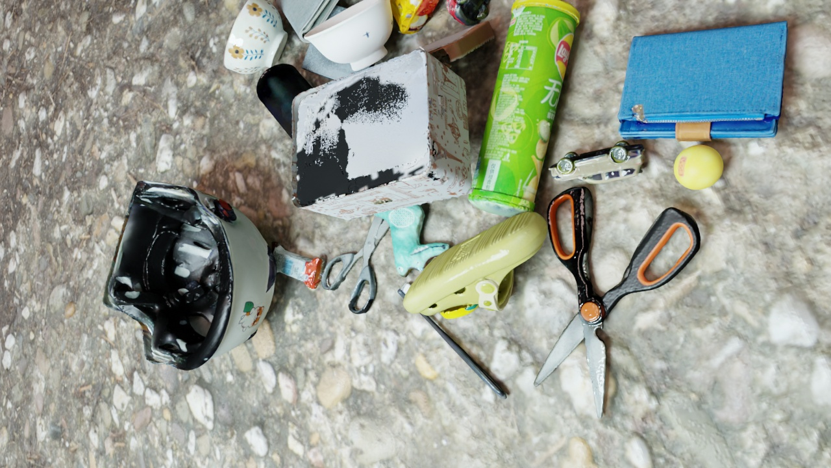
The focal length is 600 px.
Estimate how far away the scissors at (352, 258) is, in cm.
75.2
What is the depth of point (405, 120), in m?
0.573
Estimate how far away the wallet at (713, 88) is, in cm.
54.5
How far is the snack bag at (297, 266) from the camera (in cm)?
81.0
